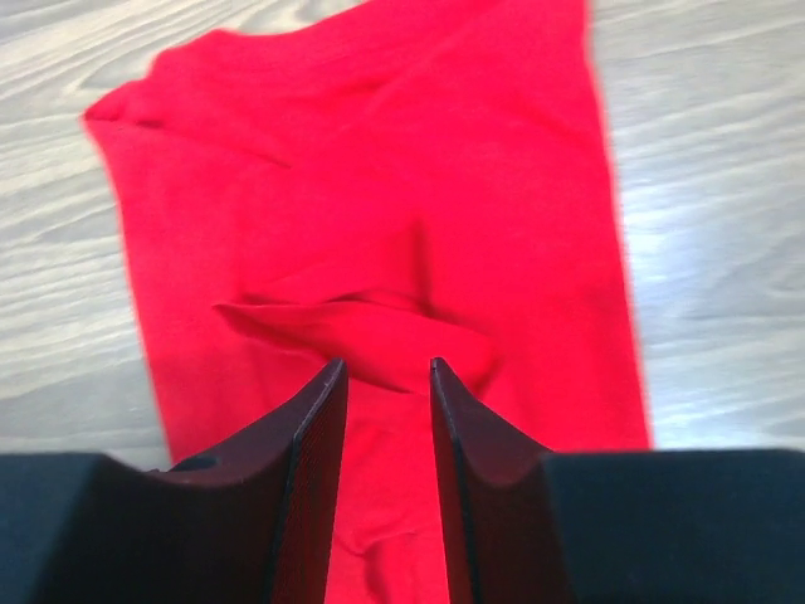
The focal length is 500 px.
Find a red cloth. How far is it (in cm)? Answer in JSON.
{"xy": [370, 188], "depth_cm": 23.4}
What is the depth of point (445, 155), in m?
0.230
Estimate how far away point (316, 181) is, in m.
0.237
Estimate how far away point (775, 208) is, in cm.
21.6
